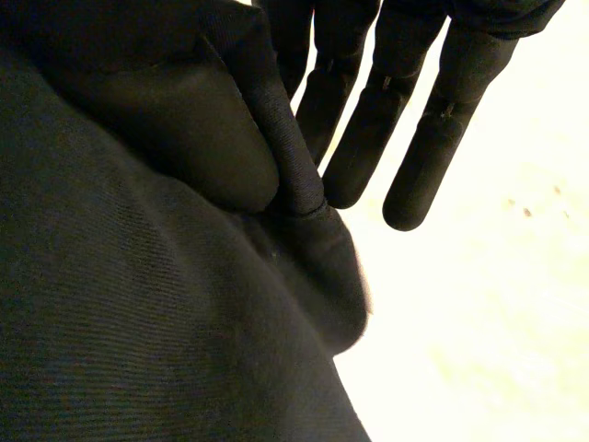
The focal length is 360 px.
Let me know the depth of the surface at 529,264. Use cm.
Looks like 42.3 centimeters.
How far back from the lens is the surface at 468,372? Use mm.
That's 451 millimeters.
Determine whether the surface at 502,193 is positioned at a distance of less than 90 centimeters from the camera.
Yes
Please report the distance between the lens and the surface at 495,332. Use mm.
It's about 439 millimeters away.
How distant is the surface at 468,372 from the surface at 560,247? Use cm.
About 18.6 centimeters apart.
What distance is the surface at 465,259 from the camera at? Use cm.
Maybe 43.5 centimeters.
